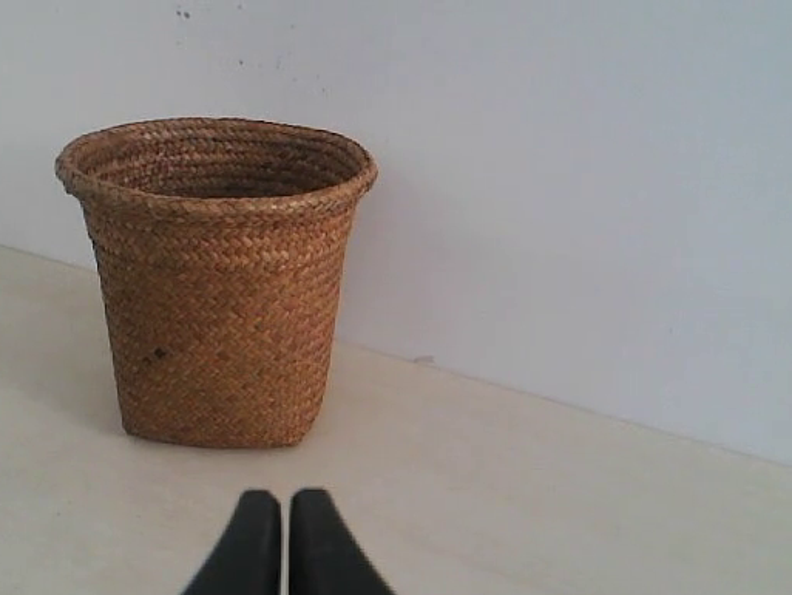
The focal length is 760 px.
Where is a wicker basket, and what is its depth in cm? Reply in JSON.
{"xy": [221, 217], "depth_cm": 52.8}
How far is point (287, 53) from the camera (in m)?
0.71
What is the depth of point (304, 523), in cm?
10.3
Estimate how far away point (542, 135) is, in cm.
63.1
